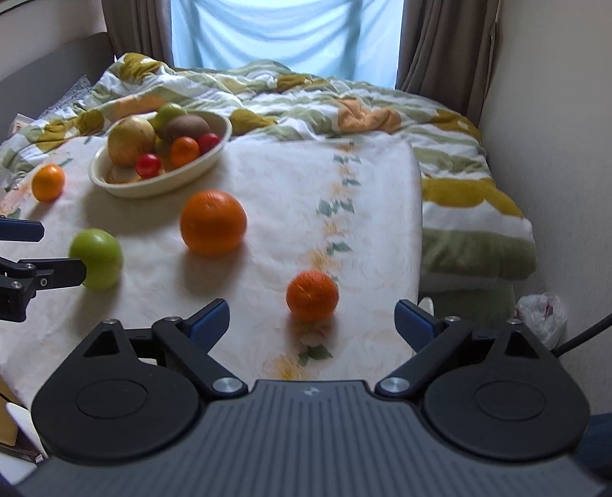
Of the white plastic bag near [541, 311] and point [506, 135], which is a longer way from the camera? Point [506, 135], by depth.
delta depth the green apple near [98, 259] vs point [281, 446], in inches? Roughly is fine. Estimated 5 in.
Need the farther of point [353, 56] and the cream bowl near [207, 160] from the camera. Point [353, 56] is further away.
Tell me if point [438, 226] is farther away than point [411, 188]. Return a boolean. true
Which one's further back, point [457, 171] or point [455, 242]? Farther: point [457, 171]
